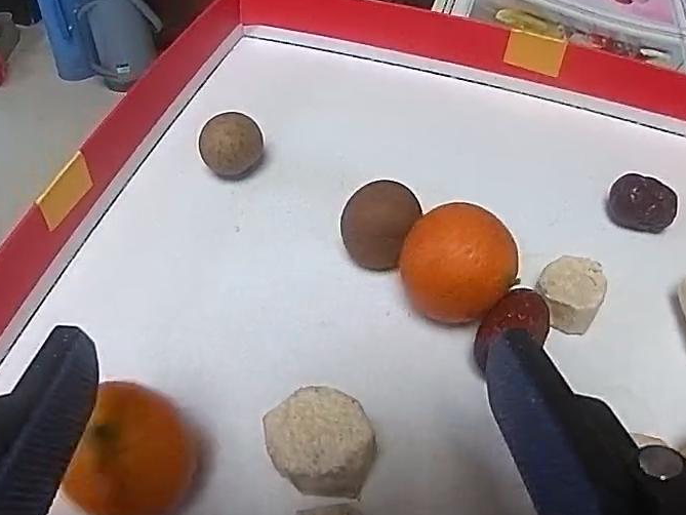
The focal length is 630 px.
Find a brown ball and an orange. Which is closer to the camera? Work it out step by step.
Brown ball: at (379, 225), depth ≈ 18.4 cm
Orange: at (456, 262), depth ≈ 16.0 cm
Comparison: 16.0 < 18.4
Closer to the camera: orange
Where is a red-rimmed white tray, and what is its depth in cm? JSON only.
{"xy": [135, 128], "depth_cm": 22.7}
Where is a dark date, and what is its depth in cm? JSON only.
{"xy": [641, 200], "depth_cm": 19.6}
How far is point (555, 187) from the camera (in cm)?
22.0
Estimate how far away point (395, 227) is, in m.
0.18
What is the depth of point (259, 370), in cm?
17.1
